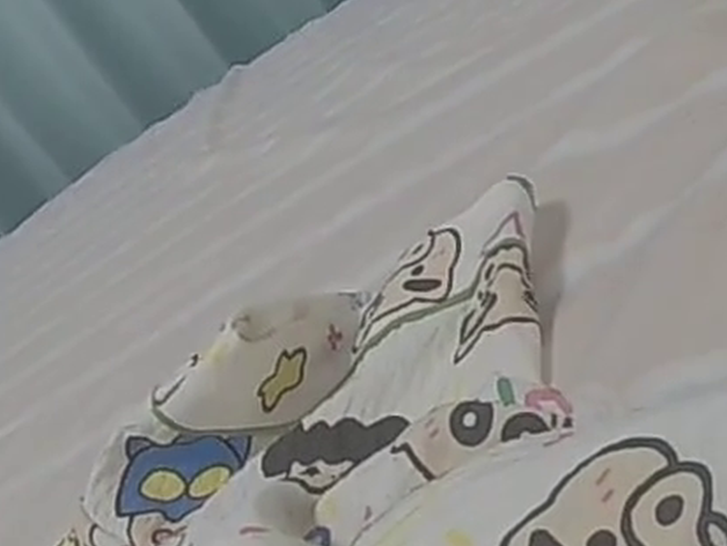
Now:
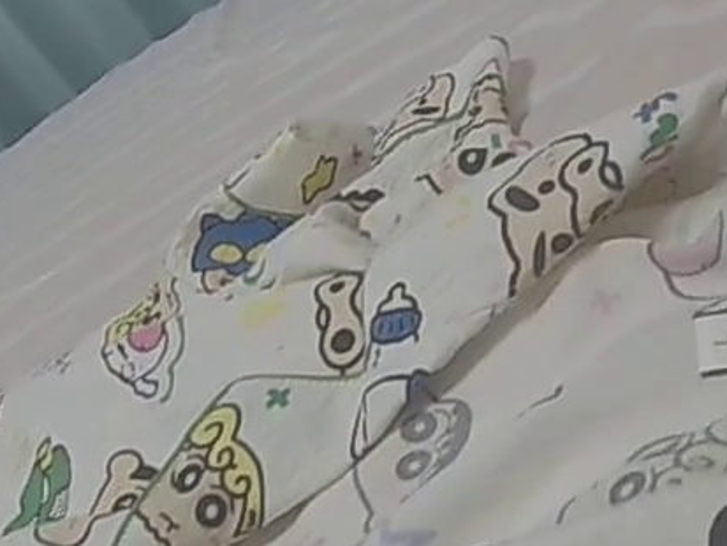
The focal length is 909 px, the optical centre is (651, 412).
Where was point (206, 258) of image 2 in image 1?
[136, 494]
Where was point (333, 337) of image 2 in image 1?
out of view
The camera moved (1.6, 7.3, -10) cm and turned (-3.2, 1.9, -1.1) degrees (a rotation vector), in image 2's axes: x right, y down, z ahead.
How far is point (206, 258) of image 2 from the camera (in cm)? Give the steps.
In image 1: (136, 494)
Lens distortion: too large to triangulate
Depth by eye ~ 35.3 cm
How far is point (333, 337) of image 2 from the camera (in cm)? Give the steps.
In image 1: out of view, so can't triangulate
Depth by eye ~ 26.3 cm
